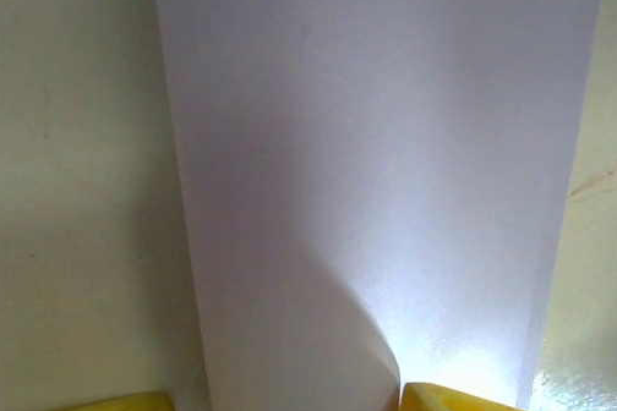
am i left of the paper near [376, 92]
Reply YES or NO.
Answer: YES
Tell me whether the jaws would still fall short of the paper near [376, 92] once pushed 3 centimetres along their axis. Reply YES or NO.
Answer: NO
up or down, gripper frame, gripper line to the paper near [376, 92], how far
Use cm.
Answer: 5.7 centimetres up
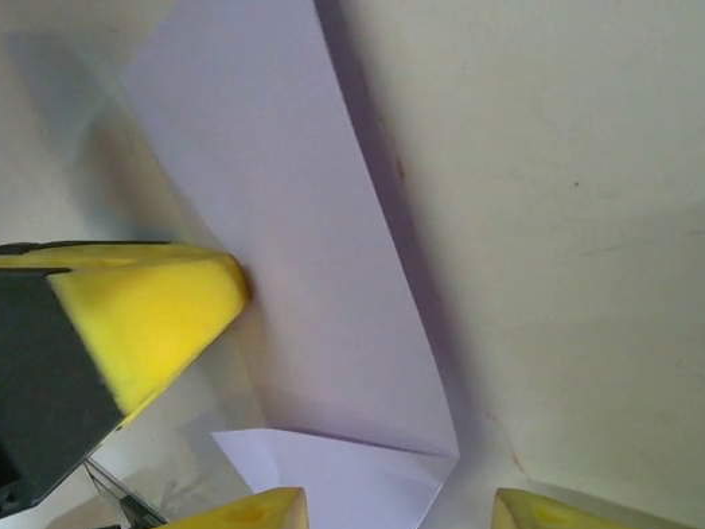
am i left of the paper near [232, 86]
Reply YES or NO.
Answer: NO
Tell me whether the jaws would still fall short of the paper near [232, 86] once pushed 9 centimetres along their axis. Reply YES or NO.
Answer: NO
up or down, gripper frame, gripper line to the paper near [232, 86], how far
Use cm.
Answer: 6.7 centimetres up
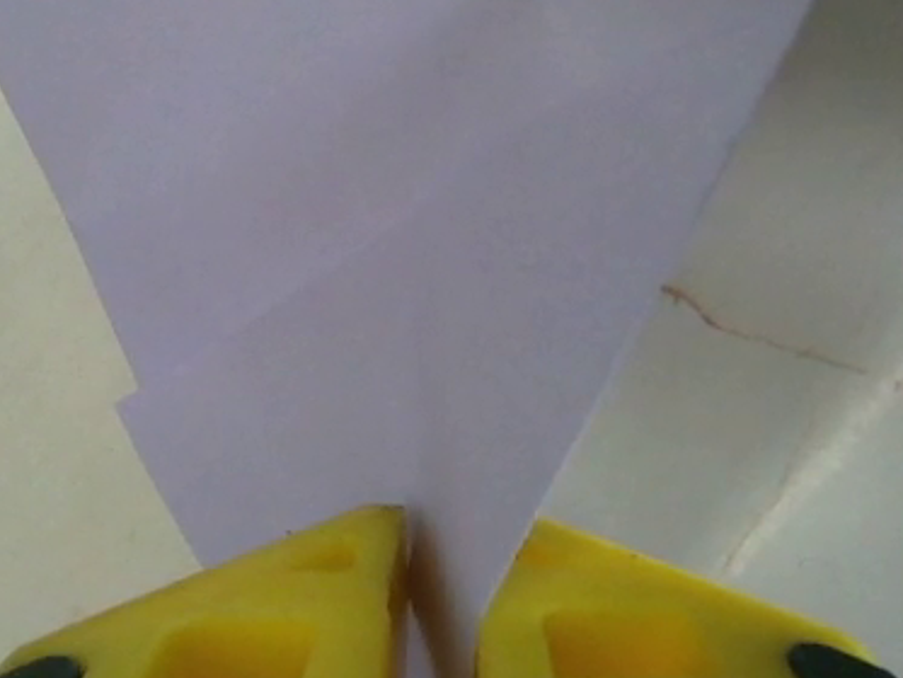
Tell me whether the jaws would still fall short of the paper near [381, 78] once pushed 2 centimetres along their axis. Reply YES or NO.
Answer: YES
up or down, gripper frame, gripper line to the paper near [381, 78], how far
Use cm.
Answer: 3.8 centimetres up
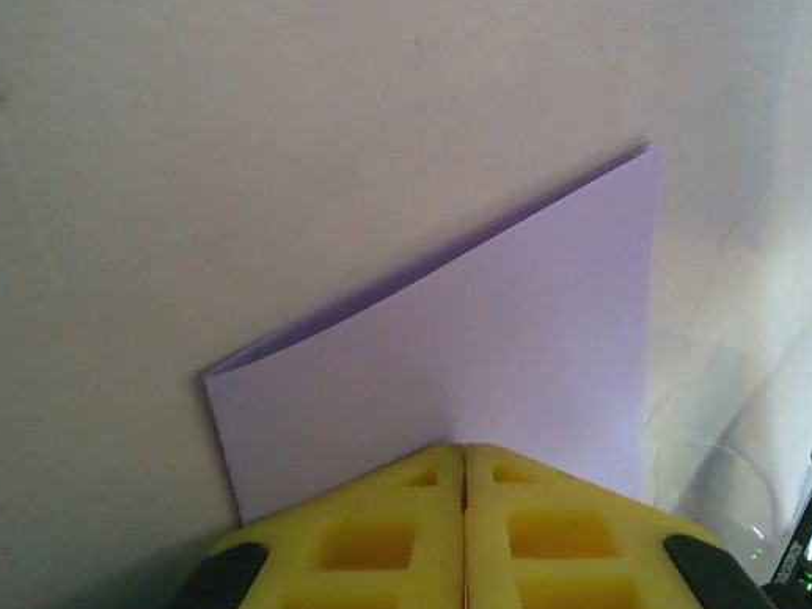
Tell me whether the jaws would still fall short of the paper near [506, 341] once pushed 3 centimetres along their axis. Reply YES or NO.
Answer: NO
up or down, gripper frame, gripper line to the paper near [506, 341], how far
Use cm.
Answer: 1.4 centimetres up
